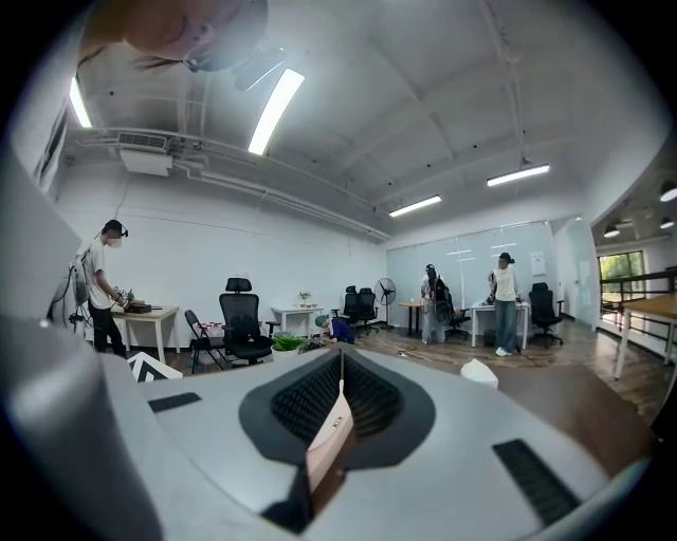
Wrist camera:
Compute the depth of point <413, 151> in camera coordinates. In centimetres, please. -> It's roughly 257 centimeters from the lens.
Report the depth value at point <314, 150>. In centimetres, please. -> Estimated at 267 centimeters.
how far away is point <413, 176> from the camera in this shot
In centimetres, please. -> Roughly 320 centimeters.
